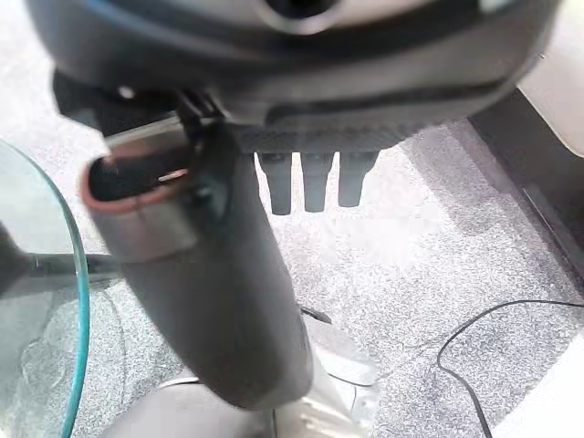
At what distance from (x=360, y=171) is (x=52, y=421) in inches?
29.85

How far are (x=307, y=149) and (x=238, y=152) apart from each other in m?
0.020

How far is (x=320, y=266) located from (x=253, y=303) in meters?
0.530

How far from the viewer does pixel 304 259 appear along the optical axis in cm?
59.6

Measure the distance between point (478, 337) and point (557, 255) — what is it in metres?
0.249

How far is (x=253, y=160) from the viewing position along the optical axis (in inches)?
2.94

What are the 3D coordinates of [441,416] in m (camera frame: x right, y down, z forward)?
(0.286, 0.360, 0.525)

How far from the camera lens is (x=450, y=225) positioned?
1.973 feet

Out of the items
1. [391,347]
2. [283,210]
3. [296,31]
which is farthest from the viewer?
[391,347]

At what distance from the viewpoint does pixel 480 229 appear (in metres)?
0.597

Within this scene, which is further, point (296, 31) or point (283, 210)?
point (283, 210)

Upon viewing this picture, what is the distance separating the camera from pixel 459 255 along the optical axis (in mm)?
588

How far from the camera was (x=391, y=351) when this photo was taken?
0.551 meters

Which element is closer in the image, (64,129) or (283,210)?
(283,210)

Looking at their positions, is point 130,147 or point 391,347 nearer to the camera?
point 130,147

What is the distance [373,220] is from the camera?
60.9 cm

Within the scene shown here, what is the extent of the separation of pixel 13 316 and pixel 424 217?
903 millimetres

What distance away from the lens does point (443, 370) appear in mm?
541

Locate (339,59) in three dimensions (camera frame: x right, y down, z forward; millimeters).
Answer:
(8, -28, 45)

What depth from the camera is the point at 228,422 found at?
0.424 feet

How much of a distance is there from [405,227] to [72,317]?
2.388 feet

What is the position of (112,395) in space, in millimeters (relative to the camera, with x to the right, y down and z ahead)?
(-349, 327, 538)

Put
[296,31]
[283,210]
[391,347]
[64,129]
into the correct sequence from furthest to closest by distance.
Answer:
[64,129], [391,347], [283,210], [296,31]
